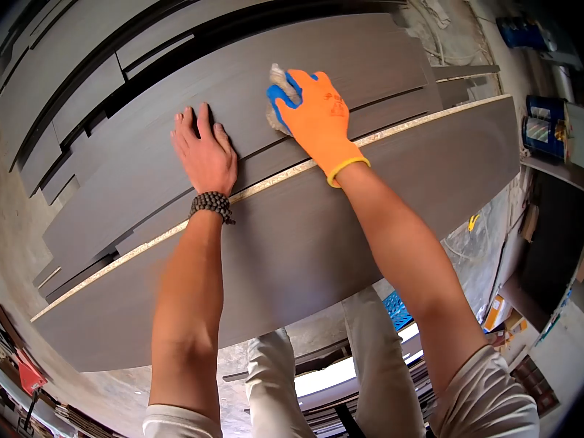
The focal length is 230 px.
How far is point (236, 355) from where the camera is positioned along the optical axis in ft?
3.25

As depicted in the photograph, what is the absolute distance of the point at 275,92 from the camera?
0.31m

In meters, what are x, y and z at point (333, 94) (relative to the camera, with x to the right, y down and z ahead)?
(0.061, -0.179, 0.284)

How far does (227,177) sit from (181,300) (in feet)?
0.73

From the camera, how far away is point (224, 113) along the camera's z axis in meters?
0.38

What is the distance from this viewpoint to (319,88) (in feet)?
0.93

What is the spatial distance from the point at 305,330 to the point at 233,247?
74.0cm

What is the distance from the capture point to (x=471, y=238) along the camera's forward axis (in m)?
1.09

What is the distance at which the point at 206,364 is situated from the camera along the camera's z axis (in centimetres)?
20.3

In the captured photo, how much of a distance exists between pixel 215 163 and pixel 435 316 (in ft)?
1.27

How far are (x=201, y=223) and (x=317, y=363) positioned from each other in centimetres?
118.0

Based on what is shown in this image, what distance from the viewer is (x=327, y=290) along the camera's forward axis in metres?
0.61

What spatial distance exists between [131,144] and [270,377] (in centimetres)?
63.0

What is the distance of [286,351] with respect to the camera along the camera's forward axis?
60.8 cm

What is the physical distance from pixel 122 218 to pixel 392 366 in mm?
706

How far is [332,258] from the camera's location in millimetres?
567

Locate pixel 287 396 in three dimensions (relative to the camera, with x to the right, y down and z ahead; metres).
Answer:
(-0.004, 0.432, 0.422)

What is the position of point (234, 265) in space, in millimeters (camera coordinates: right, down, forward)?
(-134, 109, 506)
